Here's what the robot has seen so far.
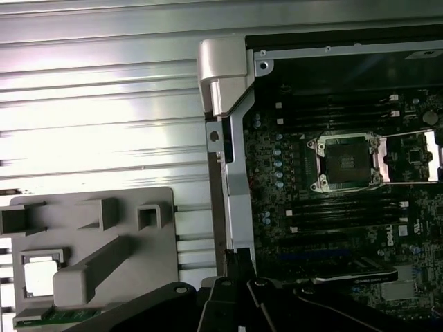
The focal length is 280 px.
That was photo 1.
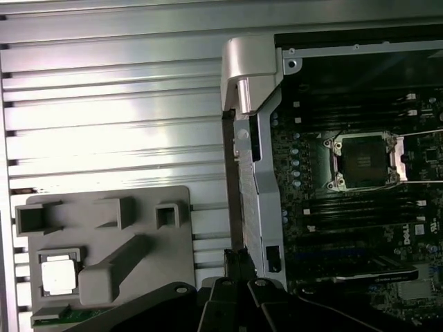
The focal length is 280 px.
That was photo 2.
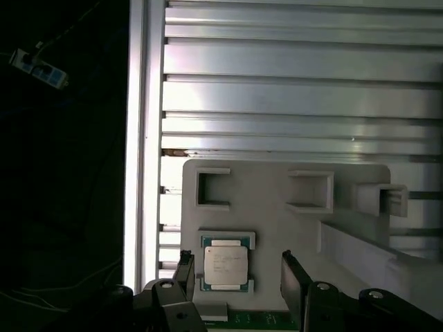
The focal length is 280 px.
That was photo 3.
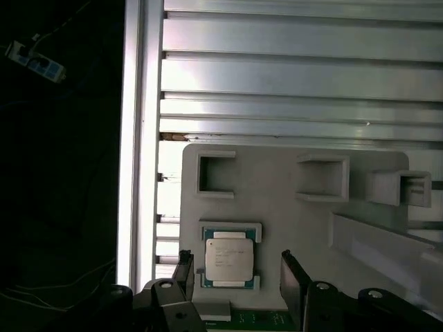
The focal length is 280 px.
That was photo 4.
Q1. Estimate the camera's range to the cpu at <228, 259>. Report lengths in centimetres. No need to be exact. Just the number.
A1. 24

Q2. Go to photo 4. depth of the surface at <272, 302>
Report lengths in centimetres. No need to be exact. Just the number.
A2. 26

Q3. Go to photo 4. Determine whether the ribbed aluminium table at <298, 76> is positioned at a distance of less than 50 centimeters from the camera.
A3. Yep.

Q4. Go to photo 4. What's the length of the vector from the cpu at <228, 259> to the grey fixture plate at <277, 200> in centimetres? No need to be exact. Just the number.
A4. 7

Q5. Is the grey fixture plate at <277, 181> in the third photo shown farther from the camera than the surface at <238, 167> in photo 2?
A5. Nope.

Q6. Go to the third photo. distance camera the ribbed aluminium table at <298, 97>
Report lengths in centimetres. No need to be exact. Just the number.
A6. 29

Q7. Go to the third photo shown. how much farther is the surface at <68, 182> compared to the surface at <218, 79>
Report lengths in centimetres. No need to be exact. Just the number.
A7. 82

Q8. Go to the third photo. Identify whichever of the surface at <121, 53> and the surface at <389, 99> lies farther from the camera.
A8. surface at <121, 53>

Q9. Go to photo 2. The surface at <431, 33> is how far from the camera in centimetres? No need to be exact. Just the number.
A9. 21

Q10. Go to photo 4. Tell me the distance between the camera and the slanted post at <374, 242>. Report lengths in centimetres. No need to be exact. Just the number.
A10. 19

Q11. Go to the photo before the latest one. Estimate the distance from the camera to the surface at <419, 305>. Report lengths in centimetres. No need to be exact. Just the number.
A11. 15

